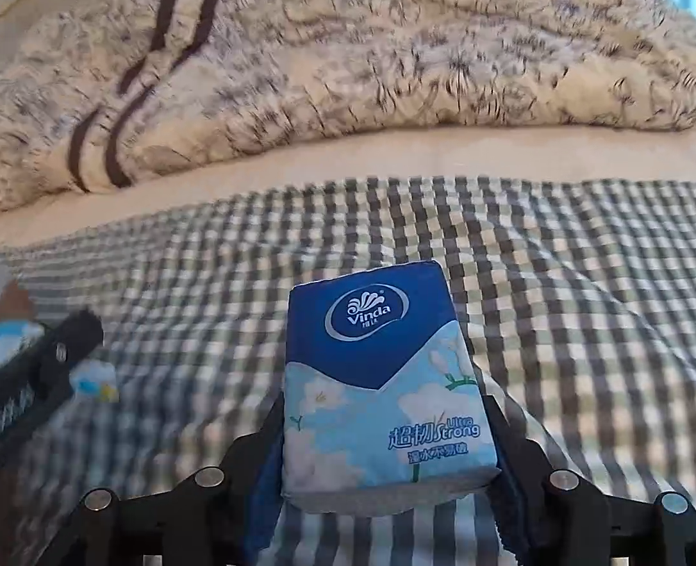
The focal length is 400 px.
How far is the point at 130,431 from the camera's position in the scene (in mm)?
197

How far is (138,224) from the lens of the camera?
35.9cm

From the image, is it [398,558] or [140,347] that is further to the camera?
[140,347]

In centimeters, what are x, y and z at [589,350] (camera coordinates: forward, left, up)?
(17.7, -12.5, -3.4)

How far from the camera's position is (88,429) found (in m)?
0.201

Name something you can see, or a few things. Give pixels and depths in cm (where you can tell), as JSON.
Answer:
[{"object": "plush toy", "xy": [3, 347]}, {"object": "blue tissue pack", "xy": [381, 382], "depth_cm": 9.5}, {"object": "checked cloth", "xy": [644, 350], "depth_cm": 16.7}]

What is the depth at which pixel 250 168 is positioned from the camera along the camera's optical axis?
39.9 cm

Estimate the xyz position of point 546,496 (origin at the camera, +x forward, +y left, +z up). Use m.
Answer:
(0.065, -0.040, -0.044)

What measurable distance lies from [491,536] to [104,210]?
50.7 centimetres

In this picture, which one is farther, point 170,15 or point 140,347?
point 170,15

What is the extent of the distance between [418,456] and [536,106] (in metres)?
0.385

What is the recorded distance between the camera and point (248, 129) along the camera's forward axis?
39.9 centimetres

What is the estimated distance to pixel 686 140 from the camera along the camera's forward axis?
1.028ft

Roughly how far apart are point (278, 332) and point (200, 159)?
11.50 inches

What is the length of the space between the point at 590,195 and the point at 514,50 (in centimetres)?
21.6

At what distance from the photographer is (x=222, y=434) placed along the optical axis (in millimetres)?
189

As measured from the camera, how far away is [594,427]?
151mm

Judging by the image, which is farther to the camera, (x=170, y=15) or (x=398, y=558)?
(x=170, y=15)
